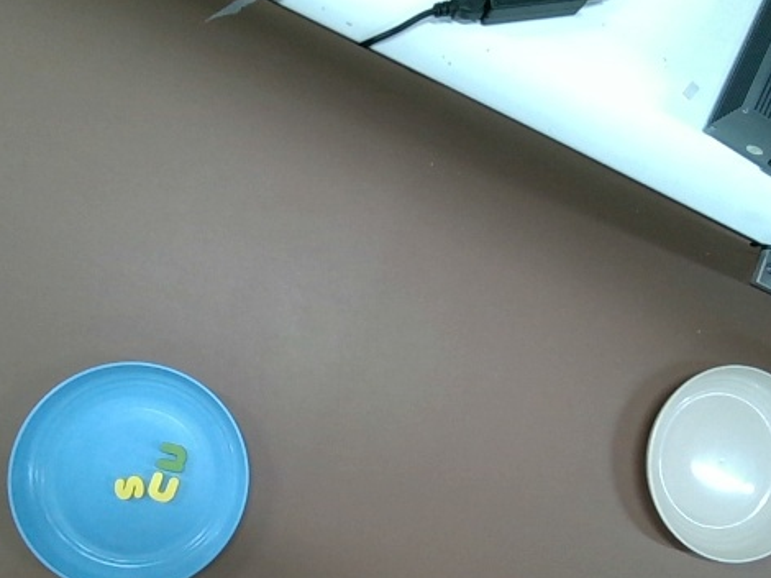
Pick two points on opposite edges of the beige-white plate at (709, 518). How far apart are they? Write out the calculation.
Real size ≈ 20.1 cm
Edges: (734, 365), (734, 562)
Size in pixels = 562 - 365 = 197 px
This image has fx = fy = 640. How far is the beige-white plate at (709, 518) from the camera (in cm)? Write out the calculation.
Distance from the camera = focal length · real size / size in pixels = 640 · 20.1 / 197 = 65.3 cm
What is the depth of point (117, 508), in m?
0.556
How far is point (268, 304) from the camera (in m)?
0.593
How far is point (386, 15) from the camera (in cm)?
62.2
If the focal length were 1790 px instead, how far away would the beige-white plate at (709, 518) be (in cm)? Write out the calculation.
Distance from the camera = focal length · real size / size in pixels = 1790 · 20.1 / 197 = 182.6 cm
